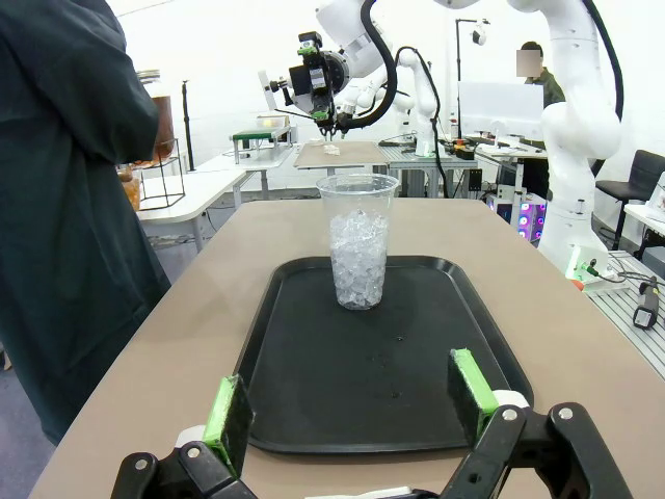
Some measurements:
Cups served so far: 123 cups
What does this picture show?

A clear plastic cup filled with ice stands on a black tray on a table, with a gripper's jaws in front and white robot arms in the background.

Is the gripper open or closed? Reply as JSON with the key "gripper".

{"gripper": "open"}

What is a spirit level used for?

A spirit level is used to check whether a surface is perfectly horizontal or vertical.

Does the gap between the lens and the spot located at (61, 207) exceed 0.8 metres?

no

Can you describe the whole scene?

A tan table in a bright, white-walled room holds a black tray with a clear cup of ice on it, and two gripper jaws with green edges reach in from the bottom. A person in dark clothing stands on the left, and white robot arms are mounted at the back and on the right. Further back there are more tables, a monitor and another person.

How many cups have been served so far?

So far, 123 cups have been served.

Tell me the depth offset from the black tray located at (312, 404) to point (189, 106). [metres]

roughly 3.09 metres

